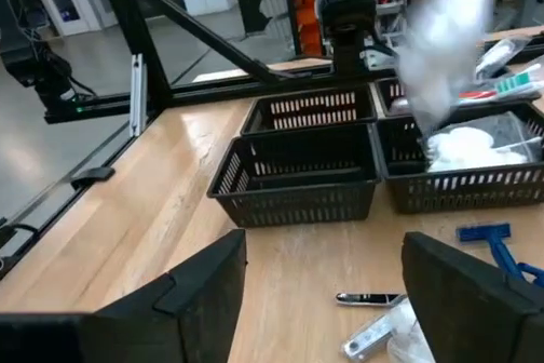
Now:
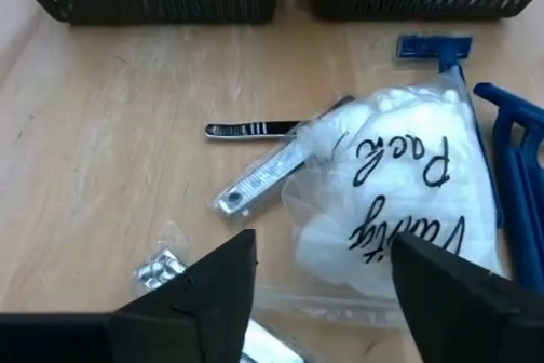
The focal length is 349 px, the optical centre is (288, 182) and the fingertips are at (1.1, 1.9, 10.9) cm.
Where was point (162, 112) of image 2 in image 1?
[304, 285]
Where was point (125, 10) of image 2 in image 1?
[277, 217]
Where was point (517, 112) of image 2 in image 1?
out of view
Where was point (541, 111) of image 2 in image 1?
out of view
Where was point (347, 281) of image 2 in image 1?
out of view
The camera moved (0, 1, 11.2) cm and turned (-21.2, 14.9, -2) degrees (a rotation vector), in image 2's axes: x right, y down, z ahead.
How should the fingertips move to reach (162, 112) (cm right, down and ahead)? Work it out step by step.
Match in image 1: (304, 285)
Lens distortion: small
With the camera's turn undone = (304, 285) rotated by (21.2, -14.9, 2) degrees = (211, 152)
Disparity in x = 211 - 162 = 49 px
Pixels from centre = 211 - 288 = -77 px
Depth = (focal length × move right - pixels from centre × move ahead) / disparity = (349 × 0 - (-77) × 11.2) / 49 = (0 - (-862.4)) / 49 = 862.4 / 49 = 17.6 cm
Right of the camera = (x - centre x) × depth / focal length = (162 - 288) × 17.6 / 349 = -6.4 cm
Down from the camera = (y - centre y) × depth / focal length = (112 - 182) × 17.6 / 349 = -3.5 cm
From the fingertips = (right, down, depth) - fingertips = (-6.4, -3.5, 17.6) - (1.1, 1.9, 10.9) = (-7.5, -5.4, 6.7) cm
Would the fingertips close on that exact spot? no
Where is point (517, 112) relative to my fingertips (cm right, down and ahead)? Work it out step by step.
Match in image 1: out of view, so can't triangulate
Depth ≈ 15.6 cm
Right of the camera ≈ 10.4 cm
Down from the camera ≈ -3.2 cm
From the fingertips = (right, down, depth) - fingertips = (10.4, -3.2, 15.6) - (1.1, 1.9, 10.9) = (9.3, -5.1, 4.7) cm
Would the fingertips close on that exact spot? no
